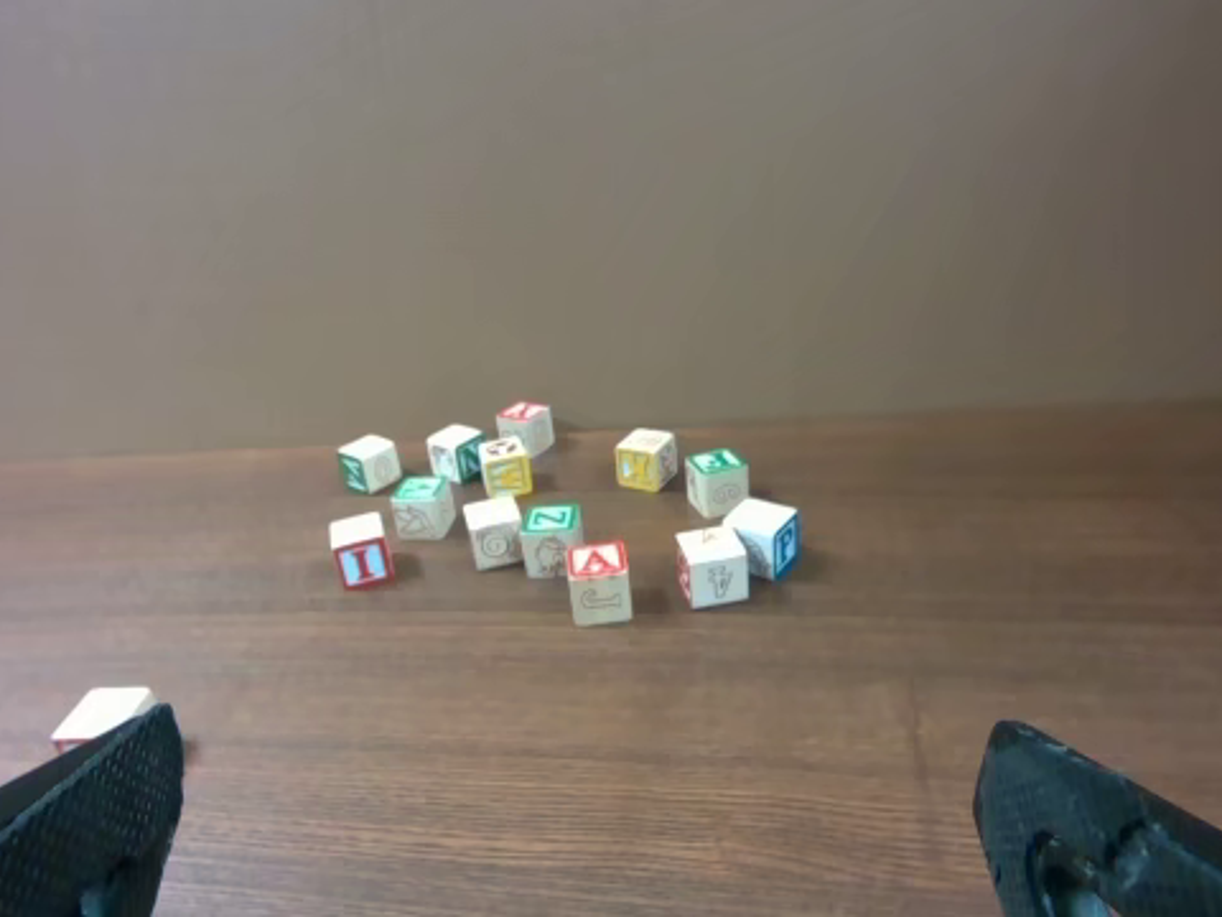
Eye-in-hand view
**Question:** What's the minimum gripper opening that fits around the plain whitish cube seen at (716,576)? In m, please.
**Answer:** 0.03 metres

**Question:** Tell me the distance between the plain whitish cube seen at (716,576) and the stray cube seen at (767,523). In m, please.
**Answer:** 0.04 metres

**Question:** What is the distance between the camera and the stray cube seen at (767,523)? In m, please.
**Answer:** 0.44 metres

